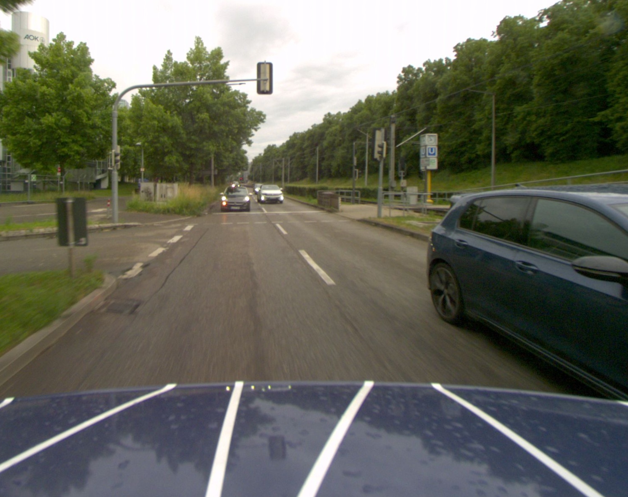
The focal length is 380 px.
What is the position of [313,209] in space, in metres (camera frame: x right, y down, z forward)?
(-0.19, -2.36, 23.41)

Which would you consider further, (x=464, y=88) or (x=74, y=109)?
(x=464, y=88)

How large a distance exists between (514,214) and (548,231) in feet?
2.59

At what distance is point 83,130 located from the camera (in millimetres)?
27334

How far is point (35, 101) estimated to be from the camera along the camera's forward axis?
1041 inches

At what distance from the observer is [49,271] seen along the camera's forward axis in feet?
23.0

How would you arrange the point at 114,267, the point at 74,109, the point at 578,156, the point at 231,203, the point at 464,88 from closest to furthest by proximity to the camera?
the point at 114,267, the point at 231,203, the point at 74,109, the point at 578,156, the point at 464,88

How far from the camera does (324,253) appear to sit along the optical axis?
31.1 feet

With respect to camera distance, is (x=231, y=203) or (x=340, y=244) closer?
(x=340, y=244)

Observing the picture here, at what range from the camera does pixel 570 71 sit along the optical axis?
38.4 metres

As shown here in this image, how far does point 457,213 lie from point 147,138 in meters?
23.3

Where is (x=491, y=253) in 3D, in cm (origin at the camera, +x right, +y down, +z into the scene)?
(192, 1, 483)

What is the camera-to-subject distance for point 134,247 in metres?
9.97

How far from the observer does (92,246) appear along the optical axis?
10.1 m

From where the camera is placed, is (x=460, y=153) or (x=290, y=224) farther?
(x=460, y=153)

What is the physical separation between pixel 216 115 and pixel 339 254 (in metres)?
18.5

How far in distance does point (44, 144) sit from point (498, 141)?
47.1m

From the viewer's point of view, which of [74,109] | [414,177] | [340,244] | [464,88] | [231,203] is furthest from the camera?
[414,177]

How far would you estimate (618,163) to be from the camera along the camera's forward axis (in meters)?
35.2

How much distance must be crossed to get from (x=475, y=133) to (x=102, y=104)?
4416 cm

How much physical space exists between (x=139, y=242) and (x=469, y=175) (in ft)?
153

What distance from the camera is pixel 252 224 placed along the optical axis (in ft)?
50.3

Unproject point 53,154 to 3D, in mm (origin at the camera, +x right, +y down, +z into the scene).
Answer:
(-21291, -7412, 27343)
